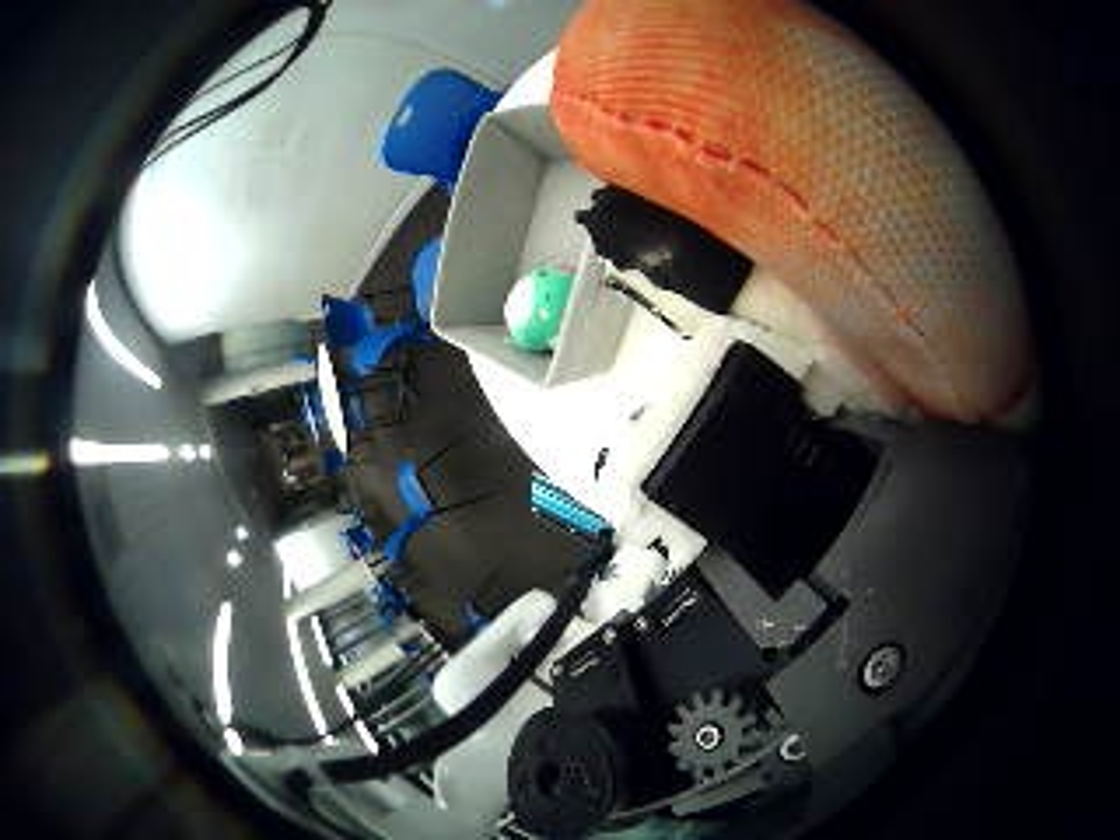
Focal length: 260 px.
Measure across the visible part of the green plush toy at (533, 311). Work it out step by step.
True size ~ 10.9 cm
Edge pixels: (523, 348), (546, 271)
Size in the image = sqrt((546 - 523)**2 + (348 - 271)**2) = 80 px
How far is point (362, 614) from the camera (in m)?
4.040
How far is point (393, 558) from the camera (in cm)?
141.5
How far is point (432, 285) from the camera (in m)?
1.096
